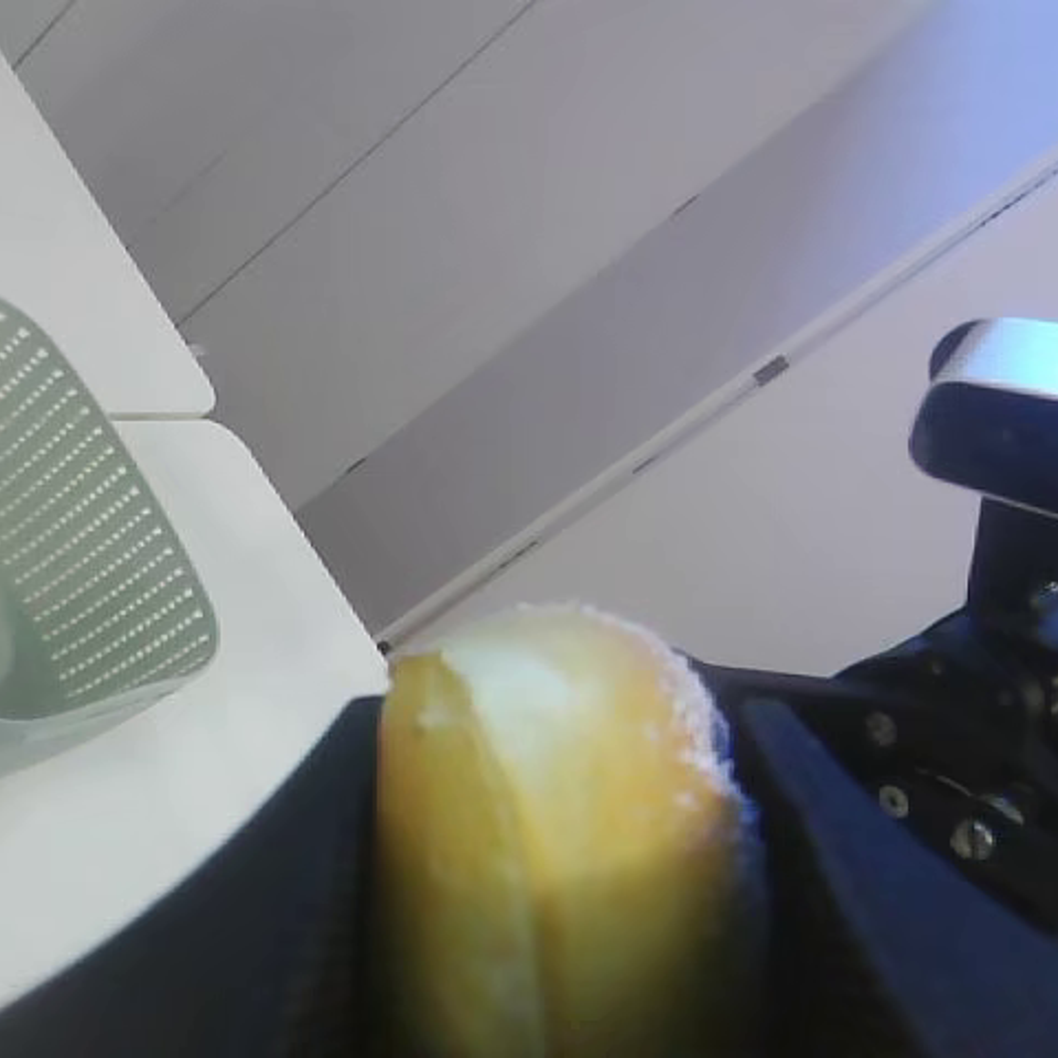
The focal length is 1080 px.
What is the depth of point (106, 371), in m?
0.690
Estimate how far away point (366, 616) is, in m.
1.609
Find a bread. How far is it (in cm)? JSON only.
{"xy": [567, 887], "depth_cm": 8.6}
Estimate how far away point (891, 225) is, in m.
1.337
